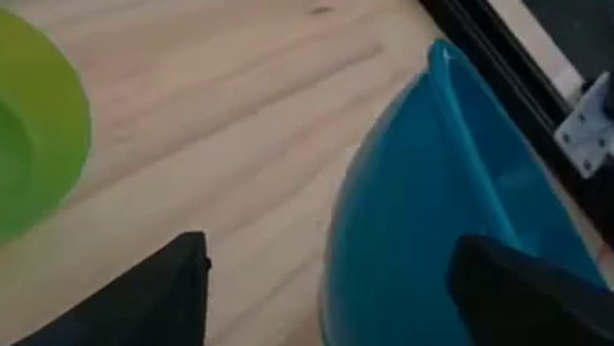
How close are the fingertips to the blue bowl at (425, 286), distance-wise (m)?
Answer:
0.024 metres
